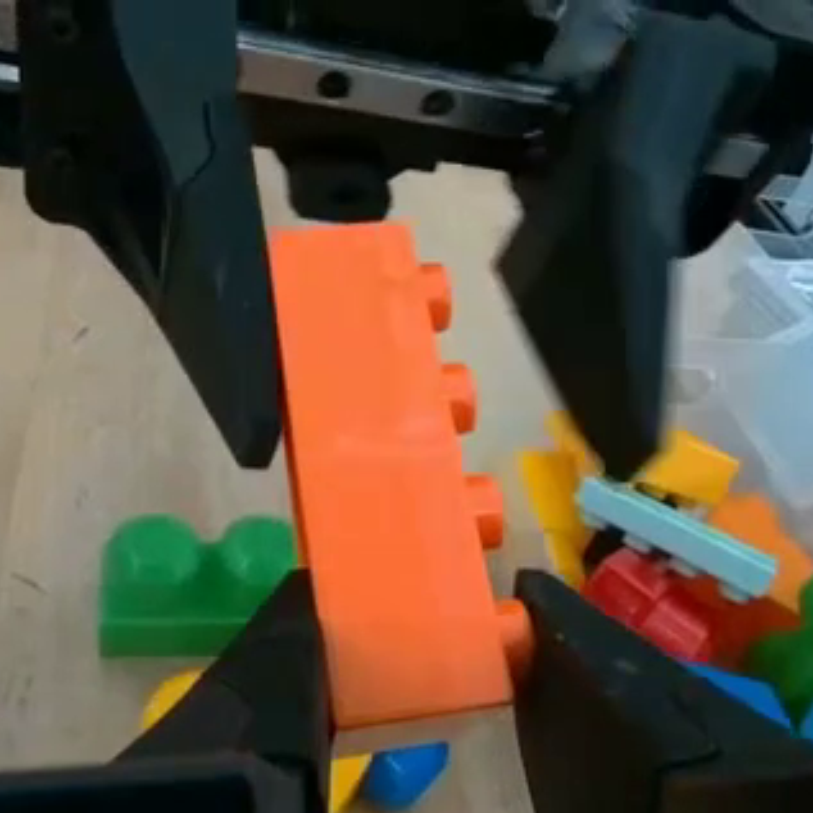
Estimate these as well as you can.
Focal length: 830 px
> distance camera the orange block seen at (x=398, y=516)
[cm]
9 cm.
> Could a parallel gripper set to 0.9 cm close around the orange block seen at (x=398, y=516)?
No
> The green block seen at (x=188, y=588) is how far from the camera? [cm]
About 24 cm from the camera.
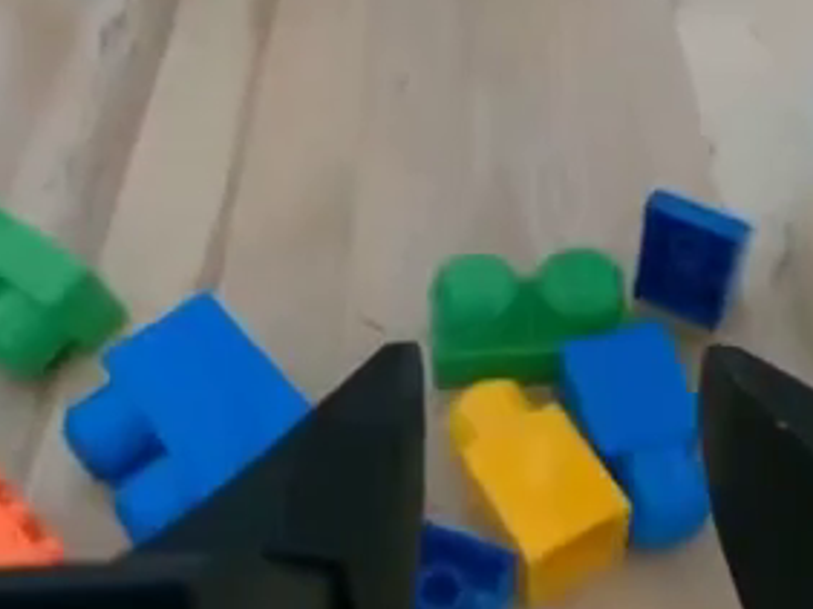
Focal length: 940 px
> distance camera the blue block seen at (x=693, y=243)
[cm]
30 cm.
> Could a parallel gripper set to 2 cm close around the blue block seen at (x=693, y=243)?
No
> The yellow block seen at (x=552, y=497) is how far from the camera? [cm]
About 24 cm from the camera.
